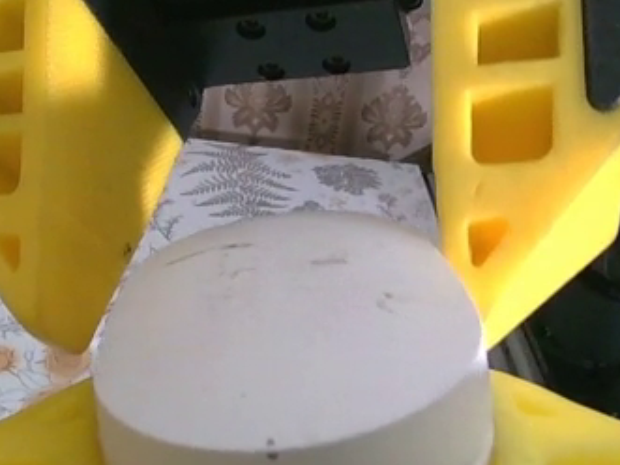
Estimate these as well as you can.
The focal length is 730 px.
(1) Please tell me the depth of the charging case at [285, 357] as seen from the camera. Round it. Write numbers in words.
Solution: Seven centimetres
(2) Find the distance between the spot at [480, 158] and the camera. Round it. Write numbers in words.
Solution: Ten centimetres
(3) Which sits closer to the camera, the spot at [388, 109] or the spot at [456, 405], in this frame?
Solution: The spot at [456, 405]
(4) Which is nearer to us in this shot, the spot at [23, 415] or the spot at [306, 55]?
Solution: The spot at [23, 415]
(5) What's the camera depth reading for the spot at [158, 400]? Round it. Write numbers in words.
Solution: Six centimetres
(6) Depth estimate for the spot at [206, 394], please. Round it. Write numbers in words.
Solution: Six centimetres
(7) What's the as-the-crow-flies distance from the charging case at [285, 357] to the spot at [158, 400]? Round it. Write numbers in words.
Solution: One centimetre
